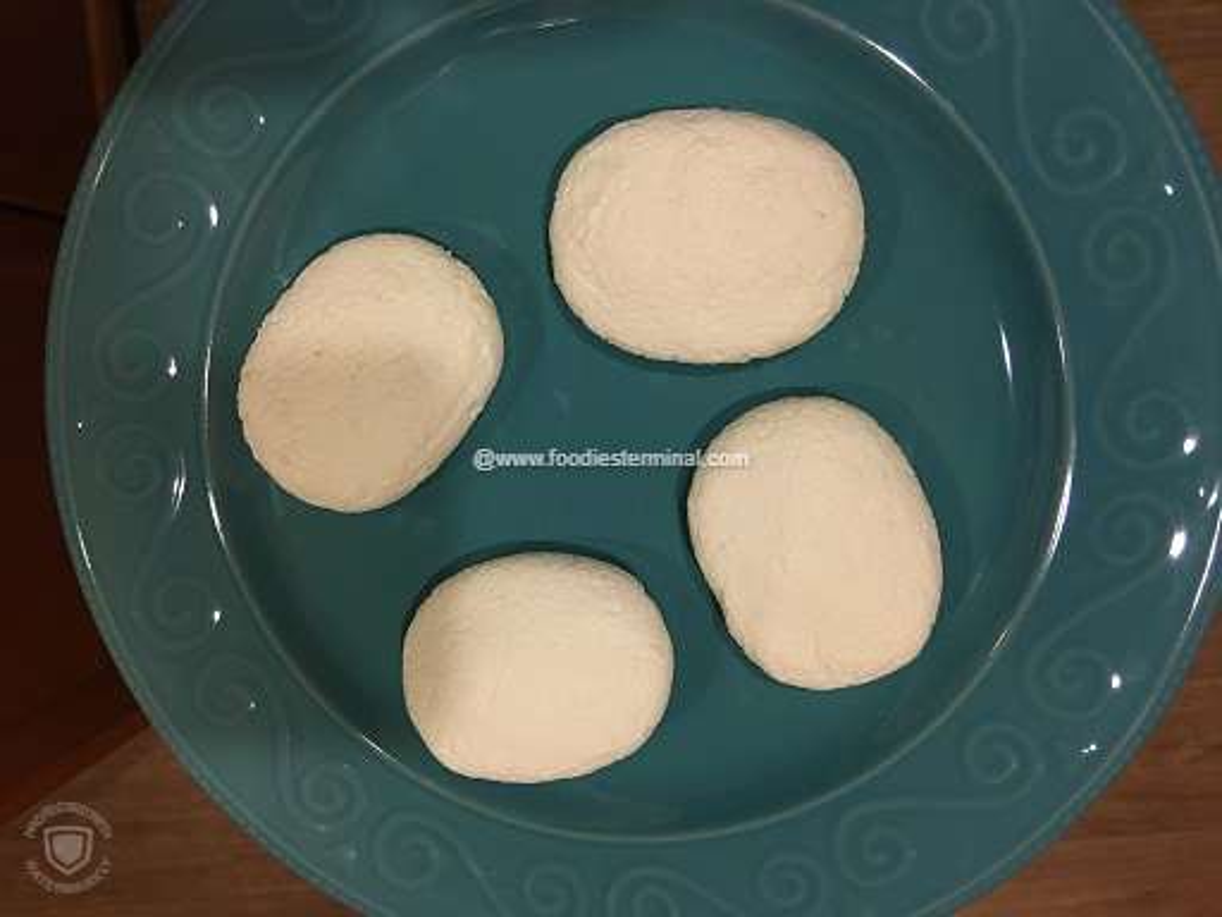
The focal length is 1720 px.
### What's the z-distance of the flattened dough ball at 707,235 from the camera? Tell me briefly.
It's 38.4 cm away.

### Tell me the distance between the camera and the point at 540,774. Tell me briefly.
Close to 39.3 cm.

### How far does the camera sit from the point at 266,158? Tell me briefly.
It's 39.1 cm away.

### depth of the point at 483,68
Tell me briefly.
I'd say 40.0 cm.

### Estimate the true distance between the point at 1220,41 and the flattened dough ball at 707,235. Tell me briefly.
About 13.4 cm apart.

